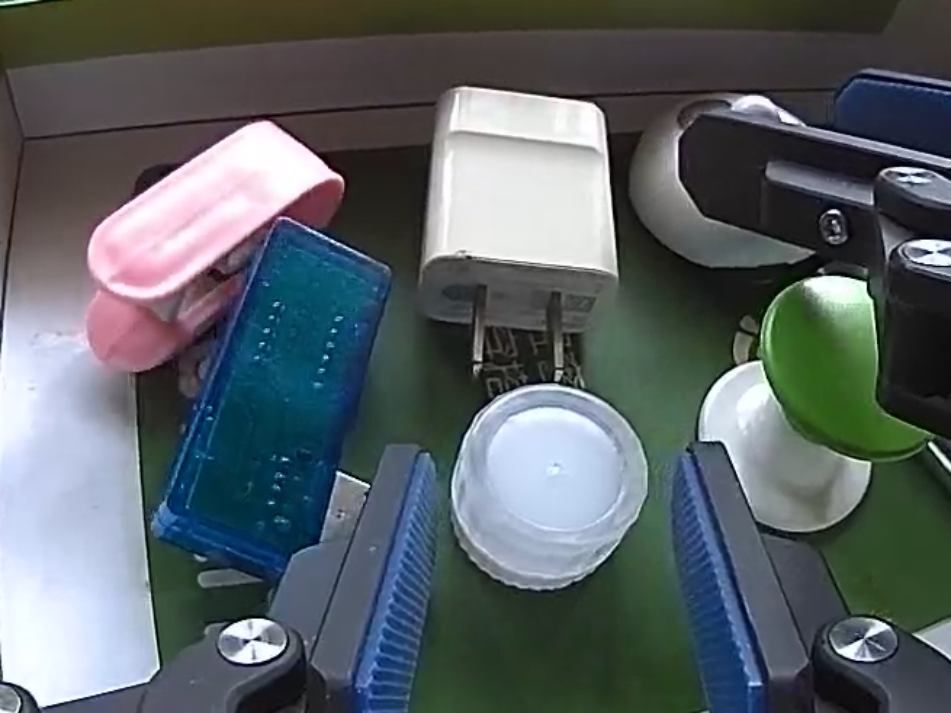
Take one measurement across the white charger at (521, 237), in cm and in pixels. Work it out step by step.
Actual span ~ 4.4 cm
Opposite edges: (515, 328), (532, 95)
Span in the image = sqrt((532 - 515)**2 + (328 - 95)**2) = 234 px
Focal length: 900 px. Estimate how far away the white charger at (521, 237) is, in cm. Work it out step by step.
Distance from the camera = focal length * actual span / span in the image = 900 * 4.4 / 234 = 16.9 cm
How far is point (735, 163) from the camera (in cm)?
14.7
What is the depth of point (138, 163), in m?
0.165
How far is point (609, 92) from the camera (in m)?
0.198
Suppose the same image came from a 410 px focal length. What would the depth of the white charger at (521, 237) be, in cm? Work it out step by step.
Distance from the camera = focal length * actual span / span in the image = 410 * 4.4 / 234 = 7.7 cm
